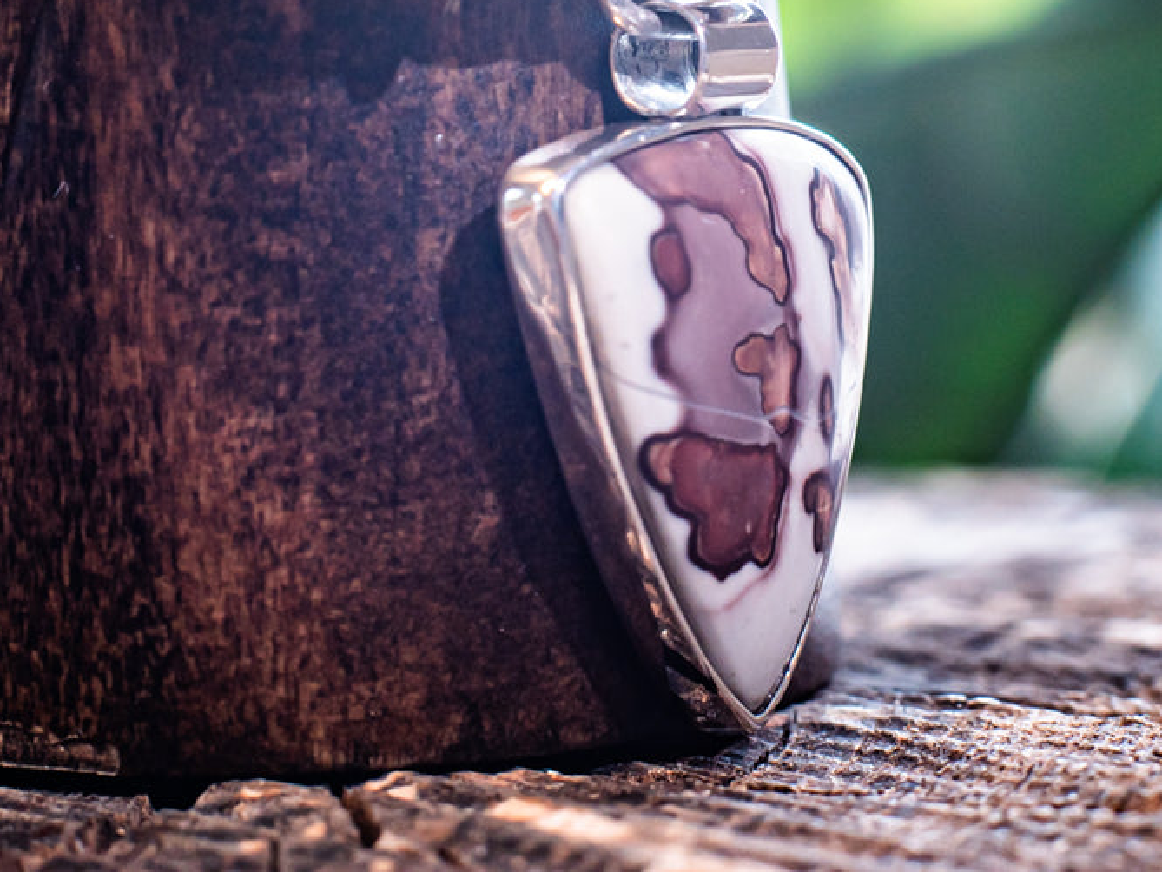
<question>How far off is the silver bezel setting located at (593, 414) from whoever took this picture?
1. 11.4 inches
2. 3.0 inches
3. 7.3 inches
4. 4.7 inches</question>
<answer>3.</answer>
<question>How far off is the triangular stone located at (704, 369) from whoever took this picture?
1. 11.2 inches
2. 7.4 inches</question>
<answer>2.</answer>
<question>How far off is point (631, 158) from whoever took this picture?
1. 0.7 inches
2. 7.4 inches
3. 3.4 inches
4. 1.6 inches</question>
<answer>2.</answer>
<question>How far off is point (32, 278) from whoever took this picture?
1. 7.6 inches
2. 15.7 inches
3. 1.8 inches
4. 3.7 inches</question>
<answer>1.</answer>
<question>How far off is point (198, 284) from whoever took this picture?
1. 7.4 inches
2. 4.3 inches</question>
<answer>1.</answer>
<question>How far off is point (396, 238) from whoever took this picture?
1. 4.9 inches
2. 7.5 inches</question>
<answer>2.</answer>
